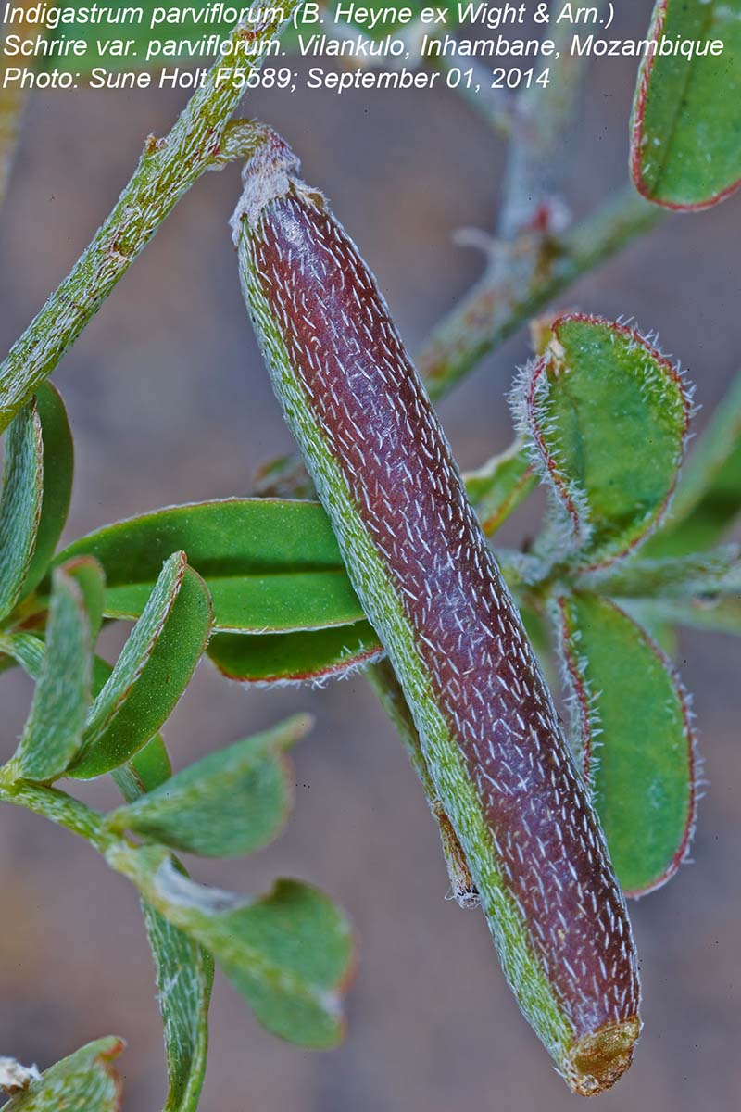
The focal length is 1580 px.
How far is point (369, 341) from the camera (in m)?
0.031
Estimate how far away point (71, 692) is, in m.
0.027
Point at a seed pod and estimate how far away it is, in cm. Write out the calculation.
Pixel: (439, 622)
Edge pixels: (259, 155), (619, 1075)
Apparent span = sqrt((619 - 259)**2 + (1075 - 155)**2) = 988 px
Actual span ~ 1.9 cm
Distance = focal length * actual span / apparent span = 1580 * 1.9 / 988 = 3.0 cm
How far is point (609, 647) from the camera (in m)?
0.038
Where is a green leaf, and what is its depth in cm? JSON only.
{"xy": [233, 562], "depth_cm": 3.4}
